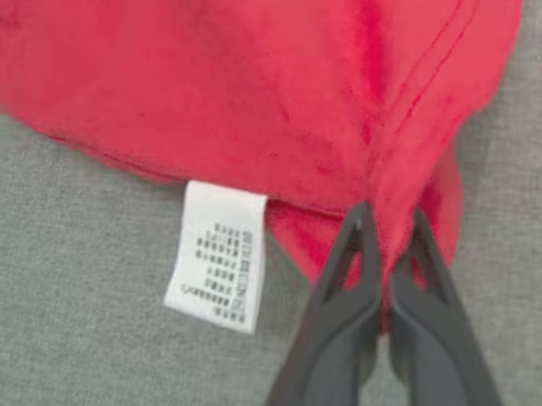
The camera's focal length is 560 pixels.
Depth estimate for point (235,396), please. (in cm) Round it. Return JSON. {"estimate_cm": 15}
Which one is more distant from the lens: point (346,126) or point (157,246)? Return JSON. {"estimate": "point (157,246)"}
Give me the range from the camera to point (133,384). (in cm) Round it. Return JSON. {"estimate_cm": 17}
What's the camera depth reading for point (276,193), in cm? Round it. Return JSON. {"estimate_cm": 16}
